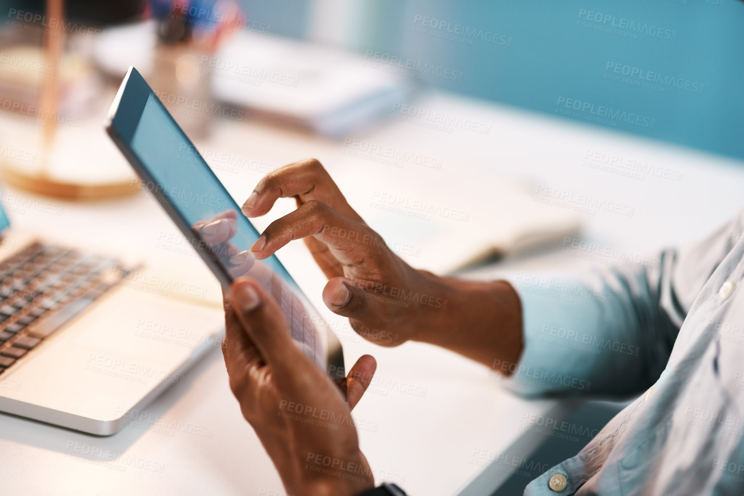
What is the depth value of the digital tablet?
[1] 14.8cm
[2] 59.0cm
[3] 29.6cm
2
How far does the camera sit from the surface at (7,295)?
[1] 125.0cm
[2] 67.1cm
2
What is the Euclidean distance between the surface at (132,375) and the digital tablet at pixel (208,205)?
[1] 6.6cm
[2] 14.1cm
2
Length of the straight line joining the surface at (514,290) and the surface at (7,295)?
[1] 39.6cm
[2] 70.9cm
1
I want to know how far the surface at (514,290) is from the camera.
[1] 151.8cm
[2] 76.2cm
[3] 302.6cm
[4] 38.2cm
2
The surface at (571,372) closer than 100cm to the lens?
[1] No
[2] Yes
2
